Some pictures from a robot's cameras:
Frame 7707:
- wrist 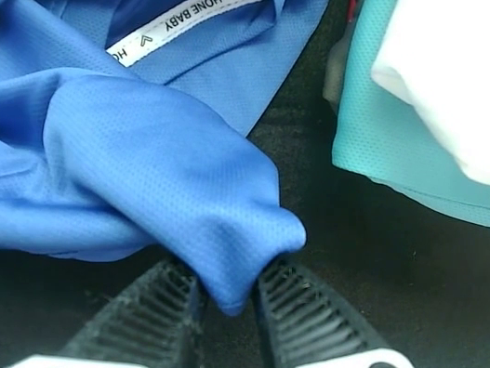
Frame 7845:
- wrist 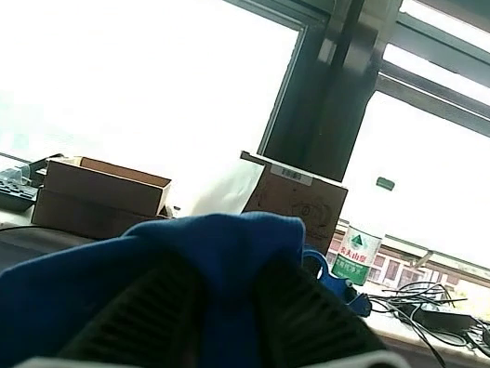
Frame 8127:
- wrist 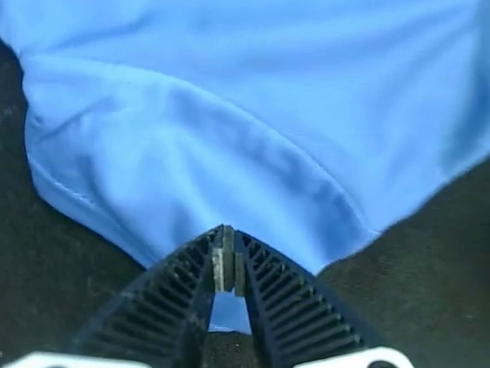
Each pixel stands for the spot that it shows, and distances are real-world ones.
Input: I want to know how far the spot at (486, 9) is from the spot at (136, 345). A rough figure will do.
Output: Roughly 0.16 meters
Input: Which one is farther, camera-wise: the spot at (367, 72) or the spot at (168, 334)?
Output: The spot at (367, 72)
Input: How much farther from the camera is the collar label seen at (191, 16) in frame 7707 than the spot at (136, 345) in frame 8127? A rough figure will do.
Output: 0.08 meters
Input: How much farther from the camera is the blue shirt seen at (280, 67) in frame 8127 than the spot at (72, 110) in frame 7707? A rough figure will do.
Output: 0.04 meters
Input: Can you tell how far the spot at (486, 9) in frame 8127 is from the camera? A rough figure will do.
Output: Roughly 0.16 meters
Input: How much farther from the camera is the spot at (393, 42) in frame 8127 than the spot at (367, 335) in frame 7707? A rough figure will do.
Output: 0.07 meters
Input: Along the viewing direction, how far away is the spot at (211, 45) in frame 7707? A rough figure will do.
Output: Roughly 0.18 meters
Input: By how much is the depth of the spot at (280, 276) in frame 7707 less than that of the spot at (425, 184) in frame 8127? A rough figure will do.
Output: 0.06 meters
